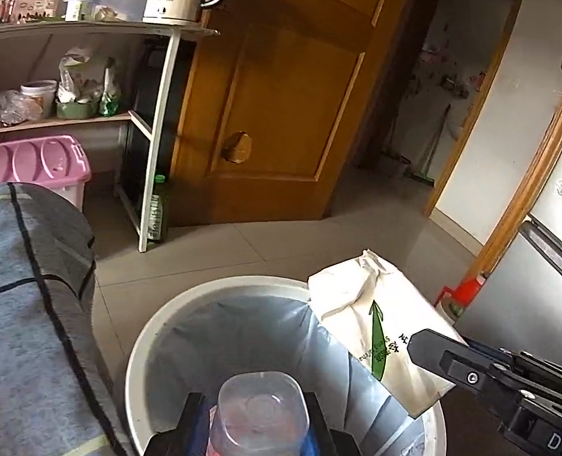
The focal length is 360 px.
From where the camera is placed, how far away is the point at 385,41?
131.9 centimetres

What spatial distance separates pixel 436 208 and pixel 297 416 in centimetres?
261.7

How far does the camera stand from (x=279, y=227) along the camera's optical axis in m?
1.56

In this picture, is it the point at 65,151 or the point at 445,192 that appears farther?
the point at 445,192

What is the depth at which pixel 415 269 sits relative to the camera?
1682 mm

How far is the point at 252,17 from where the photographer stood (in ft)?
3.33

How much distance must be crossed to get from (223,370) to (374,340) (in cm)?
19.2

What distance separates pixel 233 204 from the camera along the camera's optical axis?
55.14 inches

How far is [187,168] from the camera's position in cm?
121.7

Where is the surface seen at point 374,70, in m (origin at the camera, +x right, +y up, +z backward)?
(0.394, 0.684, -1.383)

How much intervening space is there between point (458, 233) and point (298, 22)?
1.85m

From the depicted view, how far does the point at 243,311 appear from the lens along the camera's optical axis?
31.4 centimetres

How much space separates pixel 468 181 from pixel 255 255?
1.73 m

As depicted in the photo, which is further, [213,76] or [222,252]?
[222,252]

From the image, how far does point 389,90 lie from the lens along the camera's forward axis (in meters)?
2.71

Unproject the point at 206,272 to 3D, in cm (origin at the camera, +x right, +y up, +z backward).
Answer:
(-24.2, -14.3, -114.4)

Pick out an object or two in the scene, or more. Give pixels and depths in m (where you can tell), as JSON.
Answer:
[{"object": "clear plastic cup", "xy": [262, 435]}, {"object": "paper bag", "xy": [381, 328], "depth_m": 0.169}, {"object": "pink-lidded box", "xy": [8, 173], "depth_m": 0.739}, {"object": "white trash bin", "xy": [165, 333], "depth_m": 0.244}]

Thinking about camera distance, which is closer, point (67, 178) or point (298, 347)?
point (298, 347)
